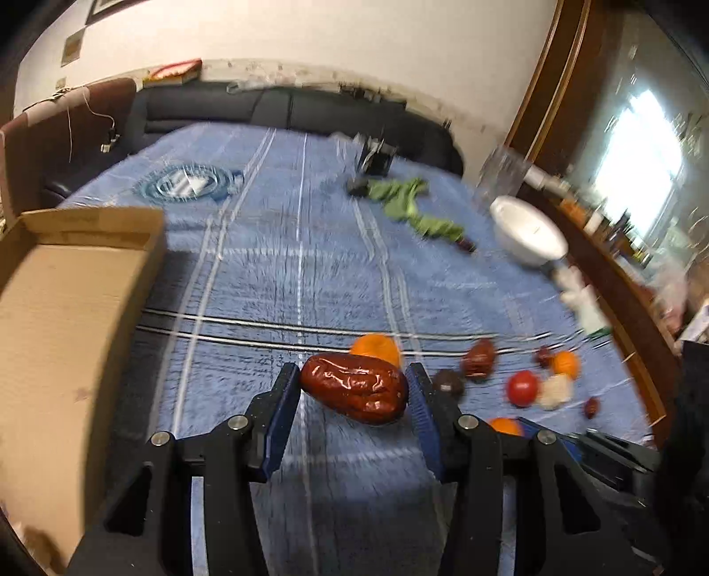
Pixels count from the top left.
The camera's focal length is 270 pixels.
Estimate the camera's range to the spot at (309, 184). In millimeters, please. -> roughly 349 millimeters
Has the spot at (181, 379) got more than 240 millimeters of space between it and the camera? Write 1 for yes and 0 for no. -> 0
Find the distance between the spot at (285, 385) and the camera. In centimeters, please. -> roughly 10.2 centimeters
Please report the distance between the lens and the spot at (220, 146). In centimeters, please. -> roughly 39.1 centimeters
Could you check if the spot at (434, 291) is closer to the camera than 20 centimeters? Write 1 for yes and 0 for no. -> 0
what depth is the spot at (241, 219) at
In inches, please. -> roughly 9.9 inches
